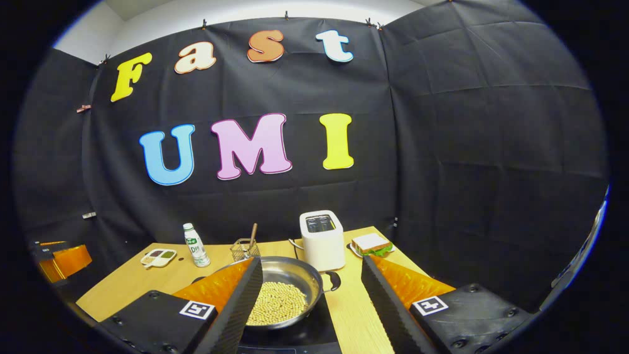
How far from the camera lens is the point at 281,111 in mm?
971

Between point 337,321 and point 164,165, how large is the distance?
1.064 metres

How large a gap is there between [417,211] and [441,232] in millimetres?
215

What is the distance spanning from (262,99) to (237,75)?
0.224 metres

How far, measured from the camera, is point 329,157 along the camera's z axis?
1055mm

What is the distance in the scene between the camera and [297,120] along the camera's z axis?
99.7cm

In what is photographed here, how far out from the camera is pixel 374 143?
111.1cm

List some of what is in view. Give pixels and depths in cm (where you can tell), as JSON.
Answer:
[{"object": "pot", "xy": [283, 291], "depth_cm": 43.4}, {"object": "induction cooktop", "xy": [292, 344]}]

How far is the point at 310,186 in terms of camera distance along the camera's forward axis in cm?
104.4

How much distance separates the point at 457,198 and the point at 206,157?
4.186ft

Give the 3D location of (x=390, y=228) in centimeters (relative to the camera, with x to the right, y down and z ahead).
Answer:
(49.2, 37.6, 119.4)

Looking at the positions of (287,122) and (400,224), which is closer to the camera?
(287,122)

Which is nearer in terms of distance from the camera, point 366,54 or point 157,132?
point 157,132

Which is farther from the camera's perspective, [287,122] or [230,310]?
[287,122]

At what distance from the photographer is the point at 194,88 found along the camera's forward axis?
835 mm

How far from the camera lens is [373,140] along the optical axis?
3.639 feet

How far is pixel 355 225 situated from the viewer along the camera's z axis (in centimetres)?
112.6

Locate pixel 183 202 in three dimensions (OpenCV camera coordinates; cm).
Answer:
(-68.6, 15.8, 89.0)
